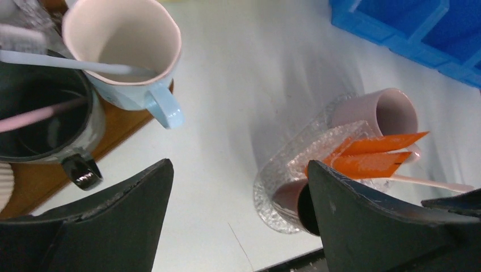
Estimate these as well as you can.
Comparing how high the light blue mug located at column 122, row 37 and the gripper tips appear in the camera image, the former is higher.
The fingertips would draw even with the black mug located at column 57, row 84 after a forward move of 11.9 cm.
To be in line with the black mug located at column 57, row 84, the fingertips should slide 18.8 cm left.
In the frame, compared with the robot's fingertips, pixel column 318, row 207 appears lower.
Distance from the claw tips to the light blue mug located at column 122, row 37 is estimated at 18.5 cm.
